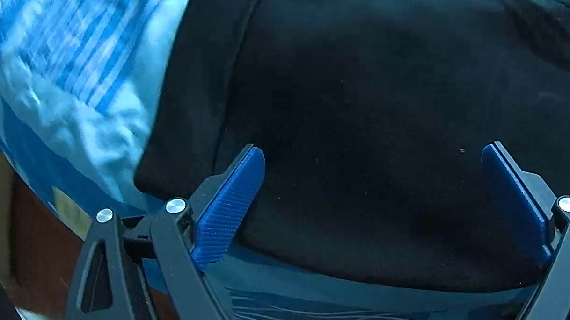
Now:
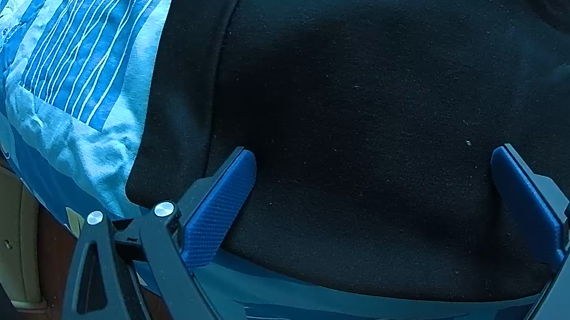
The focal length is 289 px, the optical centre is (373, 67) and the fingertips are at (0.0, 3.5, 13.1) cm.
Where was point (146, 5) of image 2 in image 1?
out of view
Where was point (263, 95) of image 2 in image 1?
[280, 91]
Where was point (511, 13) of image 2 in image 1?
[503, 40]
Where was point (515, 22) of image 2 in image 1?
[505, 48]
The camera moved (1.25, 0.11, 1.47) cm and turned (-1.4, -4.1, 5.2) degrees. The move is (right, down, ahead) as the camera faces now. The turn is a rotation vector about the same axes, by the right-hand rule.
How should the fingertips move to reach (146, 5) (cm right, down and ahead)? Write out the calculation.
Same point in image 1: out of view, so can't triangulate
Depth by eye ≈ 14.3 cm
Right of the camera ≈ -14.9 cm
Down from the camera ≈ -4.0 cm
From the fingertips = (right, down, depth) − fingertips = (-14.9, -4.0, 14.3) − (0.0, 3.5, 13.1) = (-14.9, -7.5, 1.2) cm
If I closed now, would that point be between the fingertips? no
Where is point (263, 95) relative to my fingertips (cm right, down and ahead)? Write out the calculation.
Same point in image 1: (280, 91)
Lens distortion: small
Without the rotation = (280, 91) rotated by (1.4, 4.1, -5.2) degrees = (305, 91)
Shift in x = 305 − 263 = 42 px
Pixels from centre = 305 − 373 = -68 px
Depth = (focal length × move right − pixels from centre × move ahead) ÷ shift = (289 × 1.25 − (-68) × 1.47) ÷ 42 = (361.25 − (-99.96)) ÷ 42 = 461.21 ÷ 42 = 11.0 cm
Right of the camera ≈ -4.4 cm
Down from the camera ≈ 1.1 cm
From the fingertips = (right, down, depth) − fingertips = (-4.4, 1.1, 11.0) − (0.0, 3.5, 13.1) = (-4.4, -2.4, -2.1) cm
If I closed now, would that point be between the fingertips? no
